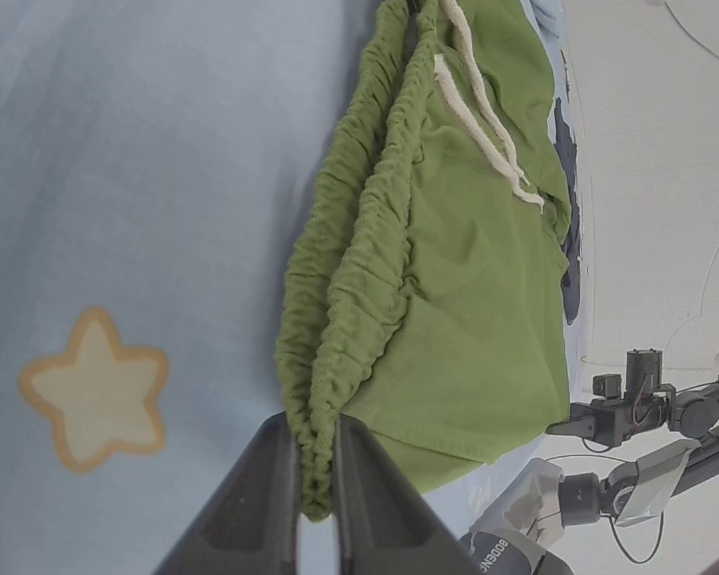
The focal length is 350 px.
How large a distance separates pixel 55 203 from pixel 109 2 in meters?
0.054

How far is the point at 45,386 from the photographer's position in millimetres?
57

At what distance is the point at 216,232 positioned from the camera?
8.9 cm

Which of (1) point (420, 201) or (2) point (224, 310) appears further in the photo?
(1) point (420, 201)

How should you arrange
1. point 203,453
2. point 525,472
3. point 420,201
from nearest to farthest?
point 203,453, point 420,201, point 525,472

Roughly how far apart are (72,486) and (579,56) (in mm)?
1466

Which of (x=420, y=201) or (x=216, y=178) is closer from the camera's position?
(x=216, y=178)

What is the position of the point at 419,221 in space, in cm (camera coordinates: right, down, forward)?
(2.5, -2.7, 14.0)

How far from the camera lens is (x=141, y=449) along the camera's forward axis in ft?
0.248

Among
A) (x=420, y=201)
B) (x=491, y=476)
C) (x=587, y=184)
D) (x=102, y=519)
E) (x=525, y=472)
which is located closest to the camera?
(x=102, y=519)

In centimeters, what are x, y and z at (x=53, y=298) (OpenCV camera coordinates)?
(-6.5, 0.5, 5.8)

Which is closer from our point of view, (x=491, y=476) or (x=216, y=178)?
(x=216, y=178)

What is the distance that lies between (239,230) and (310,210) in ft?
0.089

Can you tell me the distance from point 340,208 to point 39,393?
9.8 cm

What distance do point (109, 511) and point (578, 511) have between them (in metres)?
0.618

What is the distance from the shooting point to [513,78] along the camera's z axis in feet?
0.718

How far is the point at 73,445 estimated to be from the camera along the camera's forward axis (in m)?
0.062

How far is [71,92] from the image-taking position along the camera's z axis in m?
0.054

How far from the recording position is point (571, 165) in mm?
735

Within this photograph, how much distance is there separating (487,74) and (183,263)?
21.9cm

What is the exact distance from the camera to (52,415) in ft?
0.191

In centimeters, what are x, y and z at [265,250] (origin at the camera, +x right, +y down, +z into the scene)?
(-2.8, -1.1, 10.2)

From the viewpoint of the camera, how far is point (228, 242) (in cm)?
9.2
